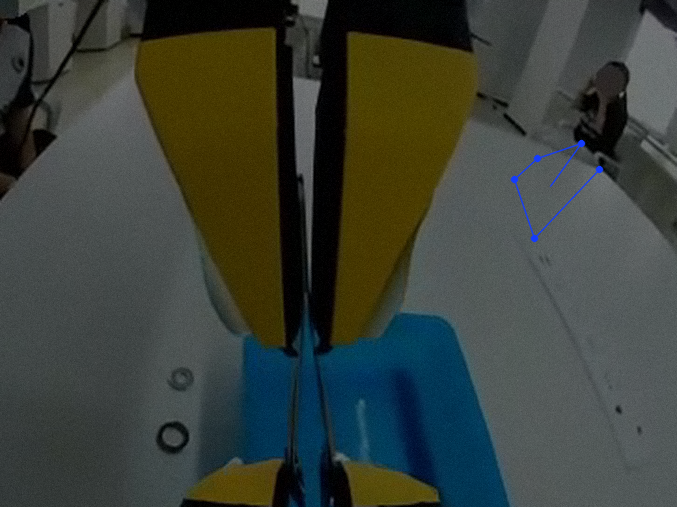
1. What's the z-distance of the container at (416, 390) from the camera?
9.4 inches
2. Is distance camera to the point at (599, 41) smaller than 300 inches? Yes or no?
yes
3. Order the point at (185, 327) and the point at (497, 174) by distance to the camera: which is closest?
the point at (185, 327)
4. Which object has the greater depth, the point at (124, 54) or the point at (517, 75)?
the point at (517, 75)
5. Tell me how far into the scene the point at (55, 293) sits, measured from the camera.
9.0 inches
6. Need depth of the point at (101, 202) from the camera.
12.5 inches
